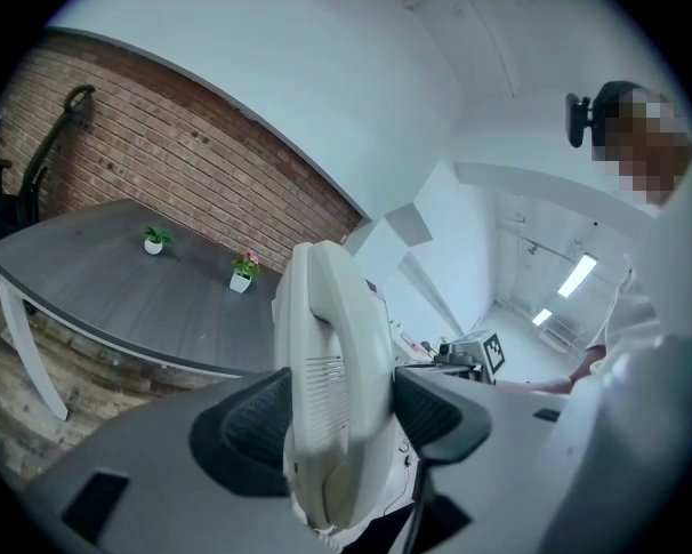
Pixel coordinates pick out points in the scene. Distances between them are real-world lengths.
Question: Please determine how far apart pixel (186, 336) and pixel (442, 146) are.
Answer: The segment joining pixel (186, 336) and pixel (442, 146) has a length of 187.6 centimeters.

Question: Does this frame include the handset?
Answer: yes

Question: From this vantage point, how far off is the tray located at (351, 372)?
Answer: No tray in view, so I can't say.

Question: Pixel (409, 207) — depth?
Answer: The camera is separated from pixel (409, 207) by 99.2 centimeters.

